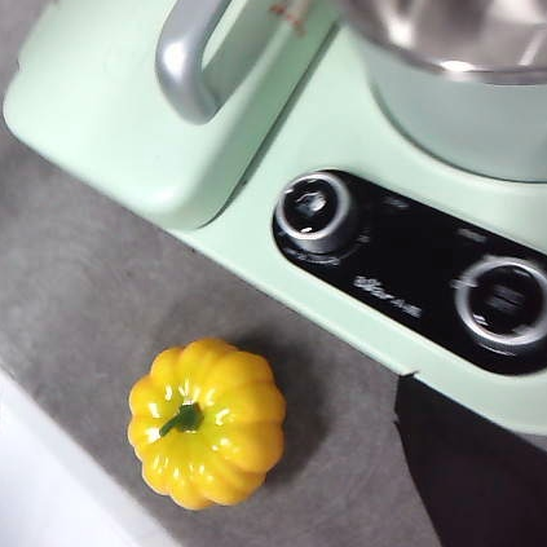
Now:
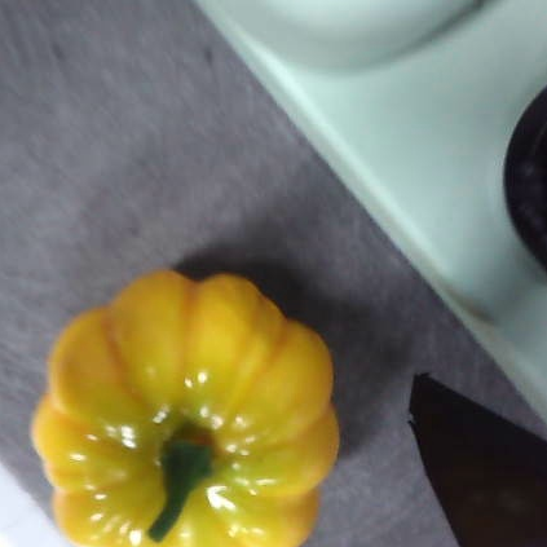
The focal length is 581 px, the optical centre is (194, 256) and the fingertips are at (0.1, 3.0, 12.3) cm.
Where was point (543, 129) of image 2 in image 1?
[283, 203]
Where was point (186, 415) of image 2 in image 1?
[182, 394]
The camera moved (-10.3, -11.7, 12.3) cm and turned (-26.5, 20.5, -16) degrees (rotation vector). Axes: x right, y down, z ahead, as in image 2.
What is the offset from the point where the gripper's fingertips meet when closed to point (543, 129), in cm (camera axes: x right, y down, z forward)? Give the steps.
Same point in image 1: (283, 203)
Lens distortion: small
Corrected for the turn = (283, 203) rotated by (26.5, -20.5, 16) degrees = (125, -102)
Parallax in x = 125 - 543 = -418 px
Pixels from centre = 125 - 194 = -69 px
Depth = (focal length * move right - pixels from centre * move ahead) / parallax = (581 * (-10.3) - (-69) * 12.3) / (-418) = (-5984.3 - (-848.7)) / (-418) = -5135.6 / (-418) = 12.3 cm
Right of the camera = (x - centre x) * depth / focal length = (543 - 194) * 12.3 / 581 = 7.4 cm
Down from the camera = (y - centre y) * depth / focal length = (129 - 256) * 12.3 / 581 = -2.7 cm
Offset = (right, down, depth) - fingertips = (7.4, -2.7, 12.3) - (0.1, 3.0, 12.3) = (7.3, -5.7, 0.0) cm
Is that point where the fingertips would close? no
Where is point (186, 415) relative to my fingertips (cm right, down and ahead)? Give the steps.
Same point in image 1: (182, 394)
Lens distortion: small
Corrected for the turn = (182, 394) rotated by (26.5, -20.5, 16) degrees = (-40, 80)
Parallax in y = 80 - 415 = -335 px
Pixels from centre = 80 - 256 = -176 px
Depth = (focal length * move down - pixels from centre * move ahead) / parallax = (581 * (-11.7) - (-176) * 12.3) / (-335) = (-6797.7 - (-2164.8)) / (-335) = -4632.9 / (-335) = 13.8 cm
Right of the camera = (x - centre x) * depth / focal length = (186 - 194) * 13.8 / 581 = -0.2 cm
Down from the camera = (y - centre y) * depth / focal length = (415 - 256) * 13.8 / 581 = 3.8 cm
Offset = (right, down, depth) - fingertips = (-0.2, 3.8, 13.8) - (0.1, 3.0, 12.3) = (-0.3, 0.8, 1.5) cm
Is that point where the fingertips would close? maybe
